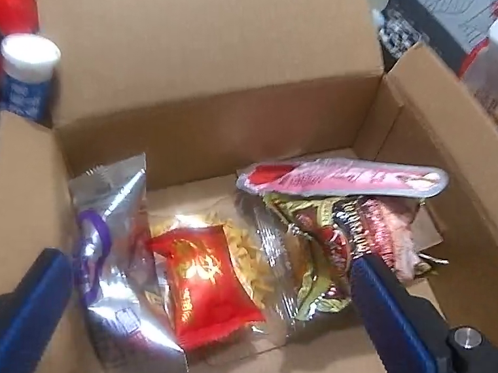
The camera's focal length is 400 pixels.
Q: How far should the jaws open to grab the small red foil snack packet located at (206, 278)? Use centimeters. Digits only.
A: 3.9
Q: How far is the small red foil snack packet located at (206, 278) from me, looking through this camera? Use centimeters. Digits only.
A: 20.0
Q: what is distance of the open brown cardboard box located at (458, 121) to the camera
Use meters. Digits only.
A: 0.219
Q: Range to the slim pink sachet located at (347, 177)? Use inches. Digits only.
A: 8.9
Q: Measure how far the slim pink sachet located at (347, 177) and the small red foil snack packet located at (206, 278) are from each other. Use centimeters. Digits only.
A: 10.0
